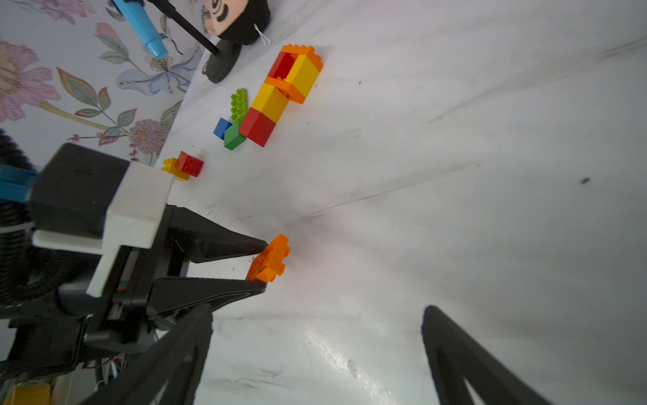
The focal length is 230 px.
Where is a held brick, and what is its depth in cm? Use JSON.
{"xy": [269, 260], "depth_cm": 17.4}
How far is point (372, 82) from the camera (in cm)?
25.7
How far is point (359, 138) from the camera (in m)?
0.245
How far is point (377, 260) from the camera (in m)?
0.198
